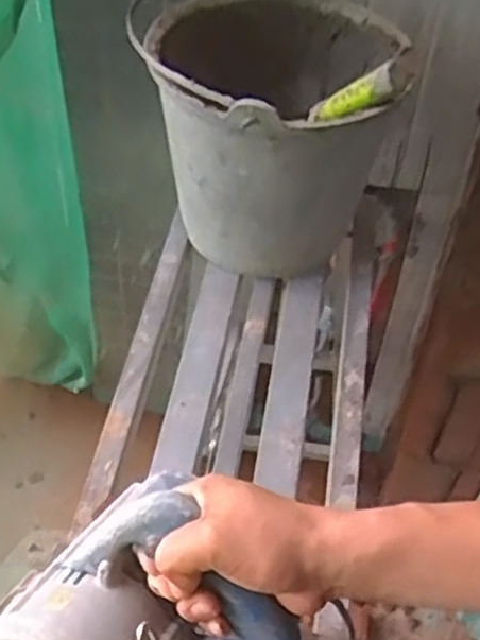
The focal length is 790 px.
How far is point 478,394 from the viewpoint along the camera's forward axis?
1414mm

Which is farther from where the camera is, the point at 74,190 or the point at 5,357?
the point at 5,357

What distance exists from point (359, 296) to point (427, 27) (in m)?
0.41

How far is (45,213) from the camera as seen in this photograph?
143.2cm

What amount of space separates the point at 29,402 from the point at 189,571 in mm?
1495

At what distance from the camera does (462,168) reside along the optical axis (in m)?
1.34

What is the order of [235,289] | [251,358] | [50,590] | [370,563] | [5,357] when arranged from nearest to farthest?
[370,563], [50,590], [251,358], [235,289], [5,357]

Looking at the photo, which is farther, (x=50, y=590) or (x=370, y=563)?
(x=50, y=590)

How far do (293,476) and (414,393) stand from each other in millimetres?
647

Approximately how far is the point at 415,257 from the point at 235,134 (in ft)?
2.26

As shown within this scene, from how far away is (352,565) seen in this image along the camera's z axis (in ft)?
1.35

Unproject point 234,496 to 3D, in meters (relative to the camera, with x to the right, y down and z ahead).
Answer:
(-0.003, 0.099, 0.433)

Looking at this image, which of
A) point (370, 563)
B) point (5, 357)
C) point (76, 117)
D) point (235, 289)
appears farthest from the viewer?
point (5, 357)

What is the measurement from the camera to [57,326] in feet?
5.08

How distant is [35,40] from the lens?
4.066 ft

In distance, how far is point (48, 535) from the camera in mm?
1621

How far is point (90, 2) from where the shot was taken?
3.935 feet

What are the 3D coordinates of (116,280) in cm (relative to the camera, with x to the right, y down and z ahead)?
(-25.2, -7.5, 163.3)

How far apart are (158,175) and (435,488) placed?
80.9 centimetres

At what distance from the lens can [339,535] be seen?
16.42 inches

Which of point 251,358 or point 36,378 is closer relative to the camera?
point 251,358

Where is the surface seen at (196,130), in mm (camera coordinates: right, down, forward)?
(-48, -205, 911)

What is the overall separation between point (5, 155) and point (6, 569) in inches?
31.16
